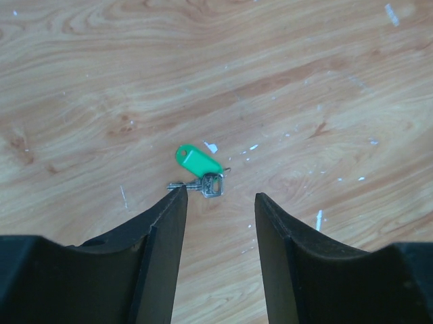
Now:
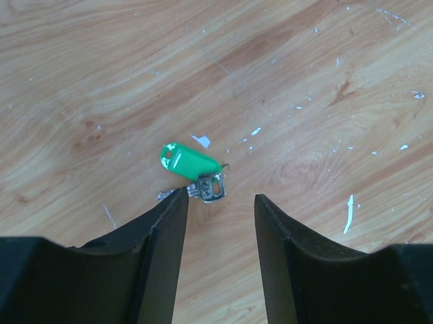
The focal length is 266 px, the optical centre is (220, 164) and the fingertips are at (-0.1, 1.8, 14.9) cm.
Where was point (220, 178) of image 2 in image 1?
[221, 178]
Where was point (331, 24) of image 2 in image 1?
[316, 80]
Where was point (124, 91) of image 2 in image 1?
[158, 98]
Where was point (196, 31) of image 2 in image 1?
[221, 66]
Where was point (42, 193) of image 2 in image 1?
[71, 167]
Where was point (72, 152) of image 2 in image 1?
[105, 137]
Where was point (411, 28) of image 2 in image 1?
[370, 94]
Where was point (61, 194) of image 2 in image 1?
[87, 170]
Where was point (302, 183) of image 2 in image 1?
[283, 194]
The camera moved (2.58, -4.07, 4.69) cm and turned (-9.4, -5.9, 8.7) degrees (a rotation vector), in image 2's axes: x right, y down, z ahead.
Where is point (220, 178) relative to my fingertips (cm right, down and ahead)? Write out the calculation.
Match in image 1: (221, 178)
Lens distortion: small
Without the rotation = (221, 178) rotated by (9.4, 5.9, -8.7) degrees = (247, 132)
Parallax in y = 132 - 178 = -46 px
Pixels from centre = 132 - 164 = -32 px
Depth = (focal length × move down - pixels from centre × move ahead) / parallax = (266 × (-4.07) - (-32) × 4.69) / (-46) = (-1082.62 - (-150.08)) / (-46) = -932.54 / (-46) = 20.3 cm
Right of the camera = (x - centre x) × depth / focal length = (220 - 220) × 20.3 / 266 = 0.0 cm
Down from the camera = (y - centre y) × depth / focal length = (178 - 164) × 20.3 / 266 = 1.1 cm
From the fingertips = (right, down, depth) - fingertips = (0.0, 1.1, 20.3) - (-0.1, 1.8, 14.9) = (0.1, -0.7, 5.4) cm
If I closed now, would that point be between the fingertips? no
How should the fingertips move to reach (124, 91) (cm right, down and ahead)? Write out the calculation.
Match in image 1: (158, 98)
Lens distortion: small
Without the rotation = (158, 98) rotated by (9.4, 5.9, -8.7) degrees = (171, 60)
Parallax in x = 171 - 124 = 47 px
Pixels from centre = 171 - 220 = -49 px
Depth = (focal length × move right - pixels from centre × move ahead) / parallax = (266 × 2.58 - (-49) × 4.69) / 47 = (686.28 - (-229.81)) / 47 = 916.09 / 47 = 19.5 cm
Right of the camera ≈ -7.2 cm
Down from the camera ≈ -5.4 cm
From the fingertips = (right, down, depth) - fingertips = (-7.2, -5.4, 19.5) - (-0.1, 1.8, 14.9) = (-7.1, -7.2, 4.6) cm
If I closed now, would that point be between the fingertips? no
